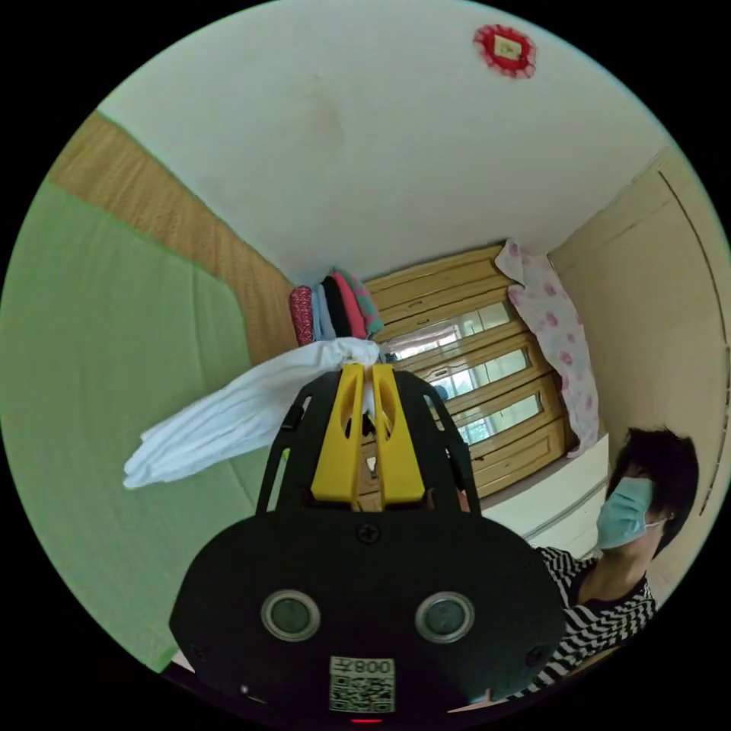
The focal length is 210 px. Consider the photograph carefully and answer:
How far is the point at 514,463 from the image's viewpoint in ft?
4.610

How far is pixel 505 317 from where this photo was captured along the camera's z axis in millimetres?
1439

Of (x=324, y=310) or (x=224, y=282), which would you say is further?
(x=324, y=310)

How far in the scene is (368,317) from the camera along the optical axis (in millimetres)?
1083

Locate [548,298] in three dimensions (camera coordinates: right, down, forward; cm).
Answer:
(149.9, -61.0, 133.7)

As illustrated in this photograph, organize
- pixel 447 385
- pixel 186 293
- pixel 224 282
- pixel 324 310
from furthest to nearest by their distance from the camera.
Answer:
pixel 447 385 > pixel 324 310 > pixel 224 282 > pixel 186 293

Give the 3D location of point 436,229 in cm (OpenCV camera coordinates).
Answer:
(43.2, -88.6, 112.9)

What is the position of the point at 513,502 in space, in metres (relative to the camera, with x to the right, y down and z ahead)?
(1.228, 1.094, 1.360)

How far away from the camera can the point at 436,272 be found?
1.461 meters

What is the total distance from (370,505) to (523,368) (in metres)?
1.622

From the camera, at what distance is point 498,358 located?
1.441 meters

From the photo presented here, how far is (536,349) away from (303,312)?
172.0 cm

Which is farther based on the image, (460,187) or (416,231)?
(416,231)

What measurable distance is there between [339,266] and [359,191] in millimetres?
550

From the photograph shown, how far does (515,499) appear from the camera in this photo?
1356mm

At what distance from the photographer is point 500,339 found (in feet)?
4.712

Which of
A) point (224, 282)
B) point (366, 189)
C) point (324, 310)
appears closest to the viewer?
point (224, 282)

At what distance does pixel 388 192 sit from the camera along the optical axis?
761 millimetres

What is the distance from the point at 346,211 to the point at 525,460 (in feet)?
6.891

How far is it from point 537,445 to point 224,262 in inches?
88.53

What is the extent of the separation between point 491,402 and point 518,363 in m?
0.382

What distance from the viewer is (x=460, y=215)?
101.2 centimetres

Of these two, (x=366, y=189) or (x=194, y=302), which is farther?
(x=366, y=189)
